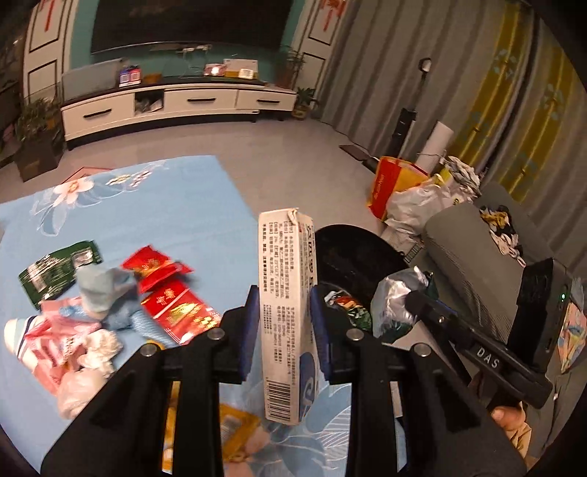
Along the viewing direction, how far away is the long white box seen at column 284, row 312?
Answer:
About 10.4 cm.
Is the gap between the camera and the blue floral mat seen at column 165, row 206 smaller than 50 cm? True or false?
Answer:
True.
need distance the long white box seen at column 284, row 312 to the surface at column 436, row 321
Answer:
Straight line: 12.9 cm.
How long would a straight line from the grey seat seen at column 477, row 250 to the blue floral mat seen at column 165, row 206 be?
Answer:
It comes to 94.1 cm.
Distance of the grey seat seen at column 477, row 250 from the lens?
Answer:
Roughly 59.3 cm.
